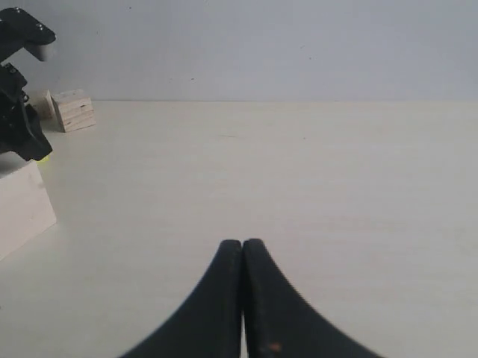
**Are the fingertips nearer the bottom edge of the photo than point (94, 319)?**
No

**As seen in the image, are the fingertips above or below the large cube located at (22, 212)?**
Below

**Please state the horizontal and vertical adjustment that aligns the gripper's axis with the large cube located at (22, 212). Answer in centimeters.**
Left by 21.3 cm / down by 10.0 cm

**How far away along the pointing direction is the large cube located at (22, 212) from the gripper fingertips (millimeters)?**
About 232 mm

